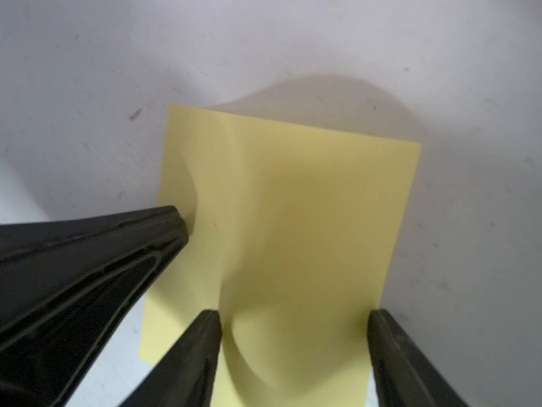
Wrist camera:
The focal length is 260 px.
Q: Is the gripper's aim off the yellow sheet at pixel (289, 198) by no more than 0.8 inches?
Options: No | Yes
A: No
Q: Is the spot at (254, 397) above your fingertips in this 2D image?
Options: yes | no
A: no
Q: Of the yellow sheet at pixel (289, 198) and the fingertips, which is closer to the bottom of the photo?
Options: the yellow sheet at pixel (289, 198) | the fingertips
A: the fingertips
